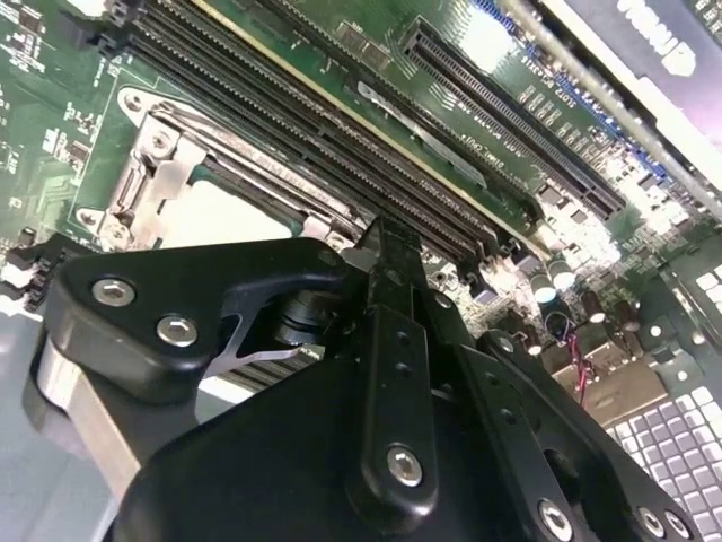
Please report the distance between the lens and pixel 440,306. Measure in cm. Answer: 12.5
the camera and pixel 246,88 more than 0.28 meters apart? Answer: no
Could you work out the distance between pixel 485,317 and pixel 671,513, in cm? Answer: 11.6
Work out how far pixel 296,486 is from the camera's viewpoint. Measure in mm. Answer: 62
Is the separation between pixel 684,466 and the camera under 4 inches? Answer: no
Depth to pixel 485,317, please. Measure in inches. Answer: 7.8
